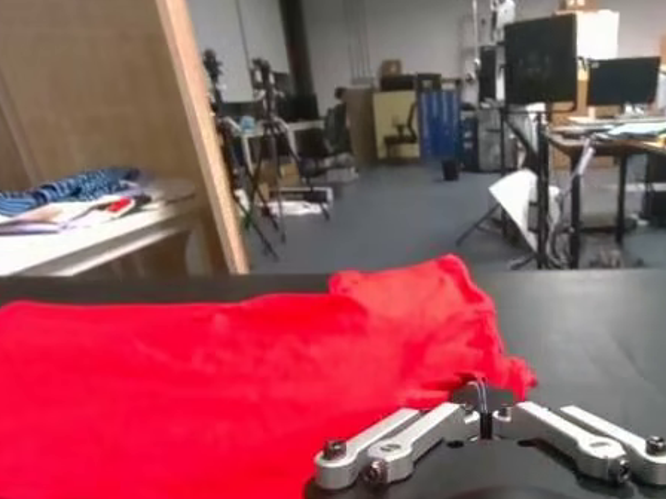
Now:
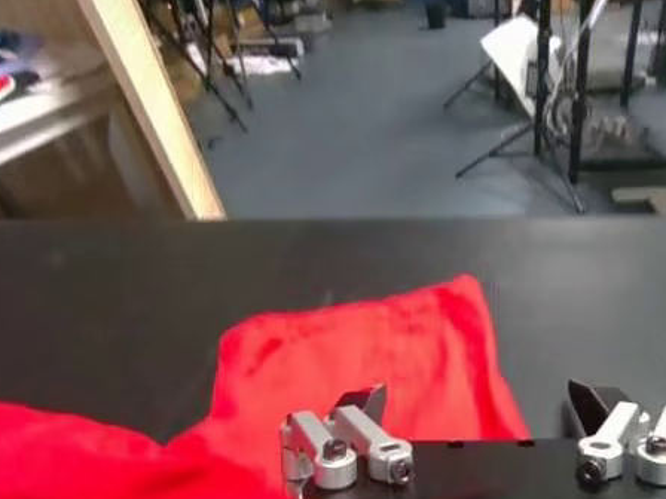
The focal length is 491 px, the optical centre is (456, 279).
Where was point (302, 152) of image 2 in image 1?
hidden
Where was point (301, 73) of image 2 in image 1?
[329, 215]
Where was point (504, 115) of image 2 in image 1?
[510, 249]
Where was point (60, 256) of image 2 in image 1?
[196, 291]
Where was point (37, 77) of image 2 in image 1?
[150, 199]
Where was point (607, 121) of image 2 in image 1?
[603, 254]
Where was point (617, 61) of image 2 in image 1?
[611, 206]
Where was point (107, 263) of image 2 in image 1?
[229, 294]
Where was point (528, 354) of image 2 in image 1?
[508, 328]
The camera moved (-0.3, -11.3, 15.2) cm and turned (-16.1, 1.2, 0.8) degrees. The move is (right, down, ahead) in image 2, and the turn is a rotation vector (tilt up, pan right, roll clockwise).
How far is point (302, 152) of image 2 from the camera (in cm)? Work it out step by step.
In image 1: hidden, so can't triangulate
Depth ≈ 261.0 cm
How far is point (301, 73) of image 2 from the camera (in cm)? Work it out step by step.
In image 1: (329, 215)
Lens distortion: small
Without the rotation = (329, 215) rotated by (16.1, -1.2, -0.8) degrees = (305, 66)
Disparity in y = 66 - 73 = -7 px, too small to triangulate
Depth ≈ 387.5 cm
